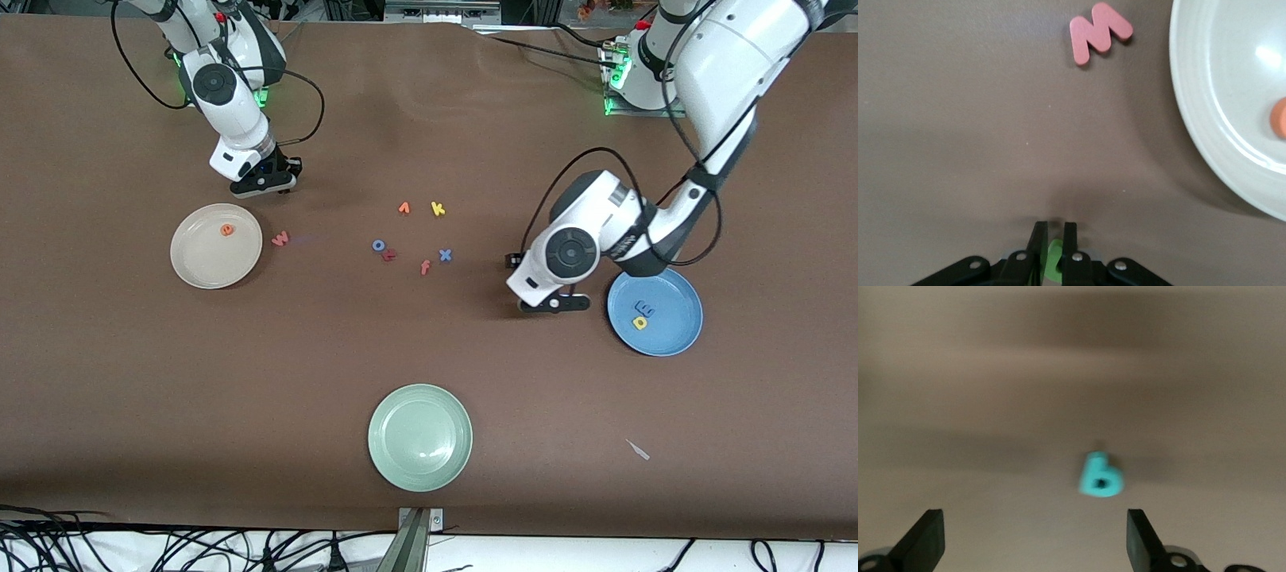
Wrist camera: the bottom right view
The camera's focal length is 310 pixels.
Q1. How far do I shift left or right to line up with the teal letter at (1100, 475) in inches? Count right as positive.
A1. +1.6

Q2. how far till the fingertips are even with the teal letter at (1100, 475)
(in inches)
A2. 1.7

